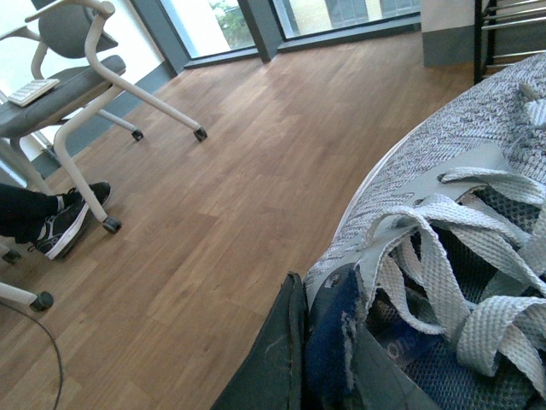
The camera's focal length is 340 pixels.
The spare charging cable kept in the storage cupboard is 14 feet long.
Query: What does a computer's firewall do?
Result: Filters network traffic to block unwanted connections
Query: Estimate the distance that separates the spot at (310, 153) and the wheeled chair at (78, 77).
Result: Roughly 751 mm.
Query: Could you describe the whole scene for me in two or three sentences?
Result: This is an indoor room with a brown wood-look floor and windows along the far side. On the left are pale-framed chairs on casters, with part of someone's leg and a dark sneaker beside them. On the right, close to the camera, is a grey fabric item with a tangle of whitish straps.
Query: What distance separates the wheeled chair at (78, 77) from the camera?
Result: Around 1032 mm.
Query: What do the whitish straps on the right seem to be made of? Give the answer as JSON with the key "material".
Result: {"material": "woven fabric"}
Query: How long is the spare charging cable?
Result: The spare charging cable is 14 feet long.
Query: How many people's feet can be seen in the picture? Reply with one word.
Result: One
